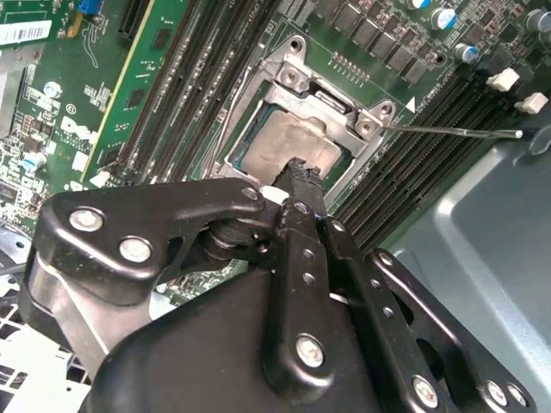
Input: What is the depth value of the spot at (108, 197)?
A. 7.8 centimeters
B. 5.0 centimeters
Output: A
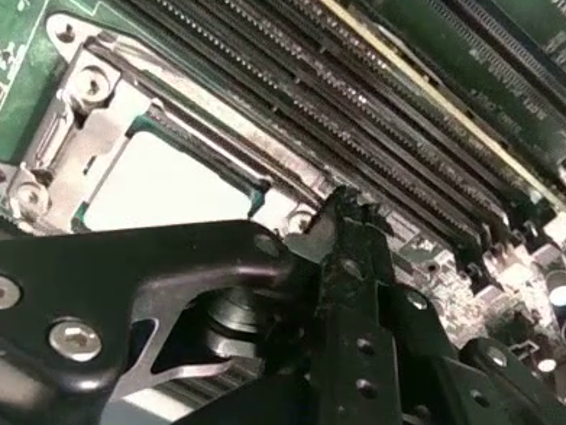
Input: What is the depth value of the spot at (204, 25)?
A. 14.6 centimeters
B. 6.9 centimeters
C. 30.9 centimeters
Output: A
